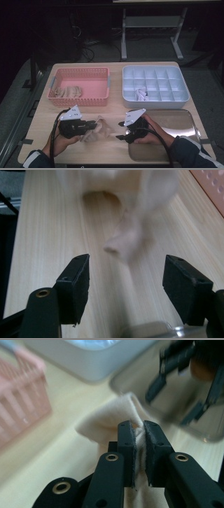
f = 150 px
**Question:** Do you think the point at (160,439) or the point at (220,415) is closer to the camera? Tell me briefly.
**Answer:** the point at (160,439)

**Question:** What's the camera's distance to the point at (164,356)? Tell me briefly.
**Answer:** The depth is 19.4 centimetres.

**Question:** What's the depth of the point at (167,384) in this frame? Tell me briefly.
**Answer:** Roughly 30.2 centimetres.

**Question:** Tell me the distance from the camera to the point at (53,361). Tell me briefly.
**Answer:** Maybe 32.0 centimetres.

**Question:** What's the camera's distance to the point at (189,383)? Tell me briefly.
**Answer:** Around 31.1 centimetres.

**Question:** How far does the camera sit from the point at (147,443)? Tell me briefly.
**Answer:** The depth is 9.1 centimetres.

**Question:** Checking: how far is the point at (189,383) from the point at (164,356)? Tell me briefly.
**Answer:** 15.1 centimetres

